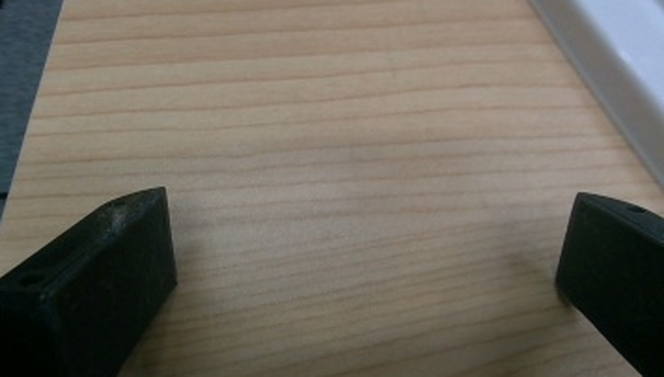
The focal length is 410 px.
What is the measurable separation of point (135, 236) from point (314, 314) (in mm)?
43

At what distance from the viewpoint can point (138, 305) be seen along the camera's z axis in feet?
0.23

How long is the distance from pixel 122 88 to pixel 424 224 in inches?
3.74

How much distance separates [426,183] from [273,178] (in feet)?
0.13

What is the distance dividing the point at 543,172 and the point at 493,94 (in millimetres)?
28

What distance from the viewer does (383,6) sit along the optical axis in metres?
0.14

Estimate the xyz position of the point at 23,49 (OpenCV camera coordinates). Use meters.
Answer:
(-0.706, -0.318, 0.908)

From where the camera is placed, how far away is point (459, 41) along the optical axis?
0.426ft

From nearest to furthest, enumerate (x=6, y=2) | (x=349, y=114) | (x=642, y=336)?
1. (x=642, y=336)
2. (x=349, y=114)
3. (x=6, y=2)

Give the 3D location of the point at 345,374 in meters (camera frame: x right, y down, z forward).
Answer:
(0.003, 0.040, 0.087)

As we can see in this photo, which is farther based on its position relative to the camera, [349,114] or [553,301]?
[349,114]

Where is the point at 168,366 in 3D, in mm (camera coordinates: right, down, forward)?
(-35, 39, 86)

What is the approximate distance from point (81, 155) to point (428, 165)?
0.09m

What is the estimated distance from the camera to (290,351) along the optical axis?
3.49 inches

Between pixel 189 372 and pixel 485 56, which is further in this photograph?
pixel 485 56

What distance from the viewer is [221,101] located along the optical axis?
117 mm

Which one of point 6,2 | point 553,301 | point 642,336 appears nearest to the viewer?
point 642,336

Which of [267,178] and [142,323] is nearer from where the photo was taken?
[142,323]

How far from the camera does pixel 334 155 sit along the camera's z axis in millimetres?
111

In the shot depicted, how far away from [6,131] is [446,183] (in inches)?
39.31

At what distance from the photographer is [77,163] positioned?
0.11m

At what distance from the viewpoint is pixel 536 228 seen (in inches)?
4.05

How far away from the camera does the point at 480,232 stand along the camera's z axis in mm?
102
